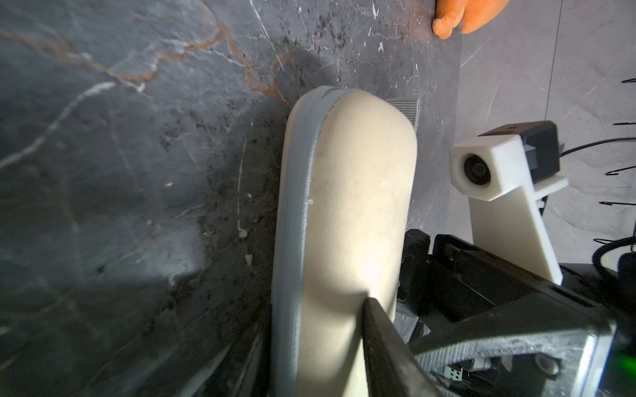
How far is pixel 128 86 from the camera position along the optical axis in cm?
6.1

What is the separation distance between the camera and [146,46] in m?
0.06

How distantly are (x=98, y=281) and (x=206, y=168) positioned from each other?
42 mm

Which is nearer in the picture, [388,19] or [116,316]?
[116,316]

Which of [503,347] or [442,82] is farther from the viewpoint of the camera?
[442,82]

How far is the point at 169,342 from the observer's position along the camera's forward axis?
7.6 centimetres

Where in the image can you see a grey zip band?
(294, 213)

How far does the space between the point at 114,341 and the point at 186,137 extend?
6.0 centimetres

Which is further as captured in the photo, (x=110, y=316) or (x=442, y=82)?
(x=442, y=82)

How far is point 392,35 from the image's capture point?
0.20 metres

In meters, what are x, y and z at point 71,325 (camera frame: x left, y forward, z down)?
(0.063, 0.057, 0.033)

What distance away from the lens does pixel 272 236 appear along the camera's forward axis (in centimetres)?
10.9

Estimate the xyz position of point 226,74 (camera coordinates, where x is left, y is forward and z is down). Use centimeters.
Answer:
(3.4, 8.3, -4.1)

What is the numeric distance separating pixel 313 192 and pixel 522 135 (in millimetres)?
121

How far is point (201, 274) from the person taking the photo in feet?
0.27

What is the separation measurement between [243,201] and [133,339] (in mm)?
53

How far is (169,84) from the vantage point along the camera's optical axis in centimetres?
6.9

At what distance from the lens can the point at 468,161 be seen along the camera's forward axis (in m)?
0.14
